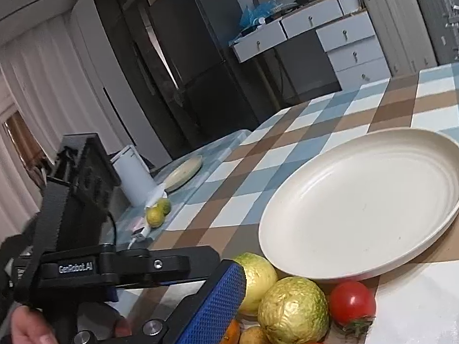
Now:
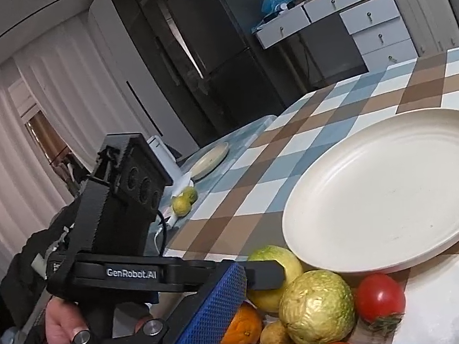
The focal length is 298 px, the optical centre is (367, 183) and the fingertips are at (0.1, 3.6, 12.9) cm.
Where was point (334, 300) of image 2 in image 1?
[310, 304]
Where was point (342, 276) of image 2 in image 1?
[316, 283]
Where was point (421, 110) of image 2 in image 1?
[391, 130]
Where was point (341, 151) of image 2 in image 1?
[315, 167]
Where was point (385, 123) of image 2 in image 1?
[358, 141]
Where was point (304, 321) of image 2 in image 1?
[282, 322]
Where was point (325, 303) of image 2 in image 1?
[302, 306]
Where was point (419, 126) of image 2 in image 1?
[390, 144]
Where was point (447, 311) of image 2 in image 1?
[415, 314]
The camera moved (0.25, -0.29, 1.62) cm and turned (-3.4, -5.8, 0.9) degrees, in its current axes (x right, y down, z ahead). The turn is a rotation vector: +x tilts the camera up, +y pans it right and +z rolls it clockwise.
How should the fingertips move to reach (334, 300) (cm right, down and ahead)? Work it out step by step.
In image 1: (310, 304)
Lens distortion: too large to triangulate
Depth by eye ≈ 16.0 cm
Right of the camera ≈ -1.9 cm
Down from the camera ≈ 6.7 cm
From the fingertips = (right, down, depth) − fingertips = (-1.9, 6.7, 16.0) − (0.1, 3.6, 12.9) = (-2.0, 3.1, 3.1) cm
Would the fingertips close on that exact spot? no
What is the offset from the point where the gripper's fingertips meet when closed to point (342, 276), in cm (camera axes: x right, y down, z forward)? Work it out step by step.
In image 1: (316, 283)
Lens distortion: too large to triangulate
Depth by eye ≈ 19.5 cm
Right of the camera ≈ -1.7 cm
Down from the camera ≈ 6.4 cm
From the fingertips = (right, down, depth) − fingertips = (-1.7, 6.4, 19.5) − (0.1, 3.6, 12.9) = (-1.8, 2.8, 6.6) cm
Would the fingertips close on that exact spot? no
